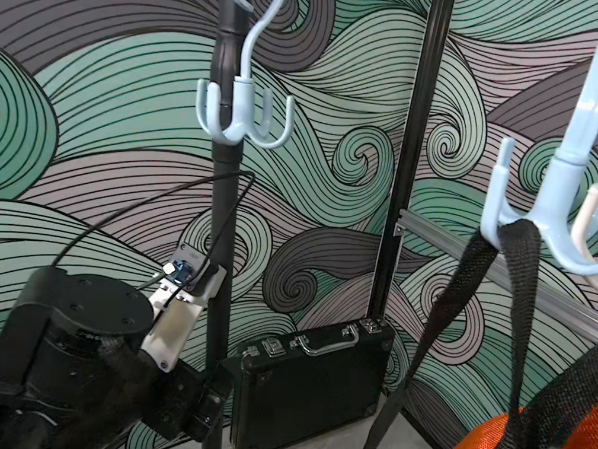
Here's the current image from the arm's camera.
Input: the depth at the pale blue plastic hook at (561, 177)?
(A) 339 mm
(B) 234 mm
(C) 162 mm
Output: (C) 162 mm
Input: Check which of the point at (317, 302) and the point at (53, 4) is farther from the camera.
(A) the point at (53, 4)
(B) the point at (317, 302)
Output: (B) the point at (317, 302)
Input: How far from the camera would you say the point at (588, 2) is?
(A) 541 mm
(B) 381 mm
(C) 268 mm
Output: (A) 541 mm
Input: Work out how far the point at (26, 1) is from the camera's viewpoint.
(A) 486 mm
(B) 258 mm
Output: (A) 486 mm
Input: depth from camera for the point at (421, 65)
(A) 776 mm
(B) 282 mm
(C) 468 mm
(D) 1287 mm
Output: (A) 776 mm
